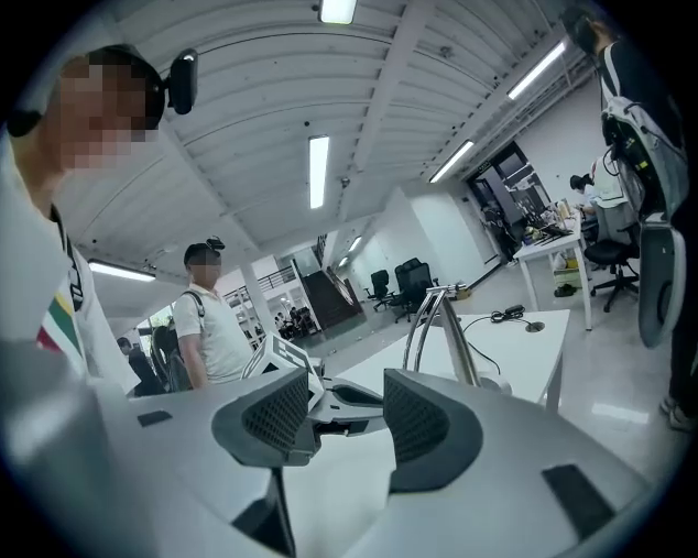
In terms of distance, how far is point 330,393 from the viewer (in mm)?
184

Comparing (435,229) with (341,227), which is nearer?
(435,229)

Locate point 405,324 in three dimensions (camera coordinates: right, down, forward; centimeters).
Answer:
(114.1, 90.6, 318.3)

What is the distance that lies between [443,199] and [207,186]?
4303 mm

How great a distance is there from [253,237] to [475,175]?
557.3 centimetres

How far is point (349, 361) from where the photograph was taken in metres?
2.777

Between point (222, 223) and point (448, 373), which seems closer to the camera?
point (448, 373)

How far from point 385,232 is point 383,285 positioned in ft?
4.231

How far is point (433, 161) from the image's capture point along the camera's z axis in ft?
9.353

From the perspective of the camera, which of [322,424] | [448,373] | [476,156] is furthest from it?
[476,156]

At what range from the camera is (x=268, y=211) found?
8.155ft

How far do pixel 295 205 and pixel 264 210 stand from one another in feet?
1.745

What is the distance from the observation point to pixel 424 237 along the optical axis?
10.156 feet

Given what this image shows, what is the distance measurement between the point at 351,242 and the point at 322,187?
2.176 meters

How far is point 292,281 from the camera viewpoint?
12.149 ft

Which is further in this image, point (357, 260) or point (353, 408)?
point (357, 260)

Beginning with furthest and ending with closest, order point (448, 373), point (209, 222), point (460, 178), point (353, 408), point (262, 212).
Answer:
1. point (460, 178)
2. point (262, 212)
3. point (209, 222)
4. point (448, 373)
5. point (353, 408)

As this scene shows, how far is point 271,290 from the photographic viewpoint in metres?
3.579

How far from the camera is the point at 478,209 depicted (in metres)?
3.557

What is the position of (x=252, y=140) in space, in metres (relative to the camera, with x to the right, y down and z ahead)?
(-0.992, -1.447, 1.293)

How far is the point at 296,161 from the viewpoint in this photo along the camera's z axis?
1.838 meters

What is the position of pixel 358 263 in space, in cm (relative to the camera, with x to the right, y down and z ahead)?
(23.4, -38.5, 414.2)

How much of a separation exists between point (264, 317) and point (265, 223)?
69.74 inches
